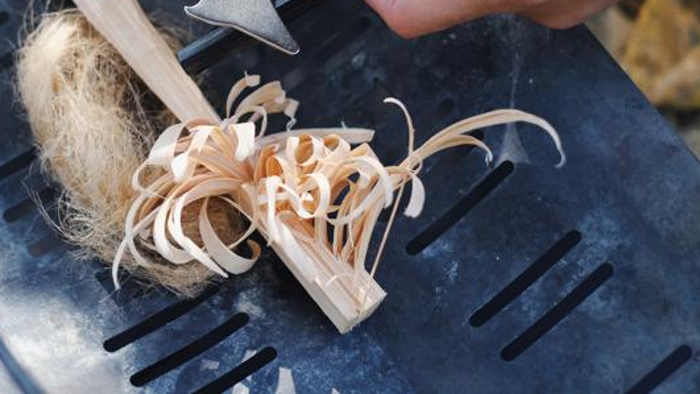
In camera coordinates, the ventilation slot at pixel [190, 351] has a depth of 46 centimeters.
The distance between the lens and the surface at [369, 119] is 49 centimeters.
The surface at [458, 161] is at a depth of 48 centimeters.
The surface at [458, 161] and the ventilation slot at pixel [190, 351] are 10 centimeters apart.
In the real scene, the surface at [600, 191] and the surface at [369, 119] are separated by 7 centimeters, point to point.
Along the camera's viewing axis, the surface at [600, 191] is 48 centimeters out.
